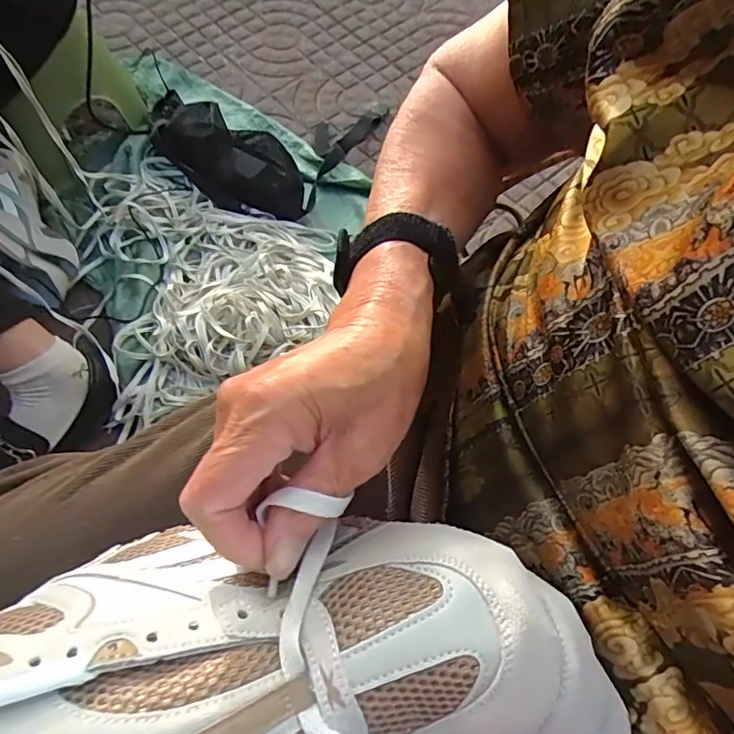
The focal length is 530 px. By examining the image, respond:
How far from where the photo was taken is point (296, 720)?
18.0 centimetres

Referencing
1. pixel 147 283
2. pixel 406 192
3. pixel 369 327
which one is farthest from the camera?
pixel 147 283

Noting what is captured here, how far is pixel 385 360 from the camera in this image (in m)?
0.215

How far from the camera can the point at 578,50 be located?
23.3cm

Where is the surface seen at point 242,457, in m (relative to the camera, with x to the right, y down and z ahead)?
(-0.043, 0.032, 0.185)

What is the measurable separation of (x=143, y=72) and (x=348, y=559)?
1.028 metres

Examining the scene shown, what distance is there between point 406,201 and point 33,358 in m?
0.555

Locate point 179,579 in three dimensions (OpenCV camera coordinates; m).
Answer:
(-0.077, 0.087, 0.216)

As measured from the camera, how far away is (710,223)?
0.502 ft

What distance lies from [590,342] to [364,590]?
5.28 inches

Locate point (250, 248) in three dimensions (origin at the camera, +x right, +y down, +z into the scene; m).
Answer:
(-0.183, -0.187, 0.838)

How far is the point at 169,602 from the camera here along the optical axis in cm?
20.0

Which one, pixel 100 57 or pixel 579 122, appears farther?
pixel 100 57

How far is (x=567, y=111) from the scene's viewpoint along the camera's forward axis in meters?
0.265

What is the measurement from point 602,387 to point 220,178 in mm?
833

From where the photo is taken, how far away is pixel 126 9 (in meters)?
1.054

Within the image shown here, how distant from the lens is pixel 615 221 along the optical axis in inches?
7.40

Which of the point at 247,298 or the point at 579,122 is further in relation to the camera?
the point at 247,298

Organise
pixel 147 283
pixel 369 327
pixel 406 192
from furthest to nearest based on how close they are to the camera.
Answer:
1. pixel 147 283
2. pixel 406 192
3. pixel 369 327

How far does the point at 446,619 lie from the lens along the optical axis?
18.9 cm

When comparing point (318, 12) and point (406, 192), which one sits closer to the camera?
point (406, 192)

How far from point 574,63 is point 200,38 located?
3.380 ft

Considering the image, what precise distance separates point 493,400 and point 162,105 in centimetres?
88.3
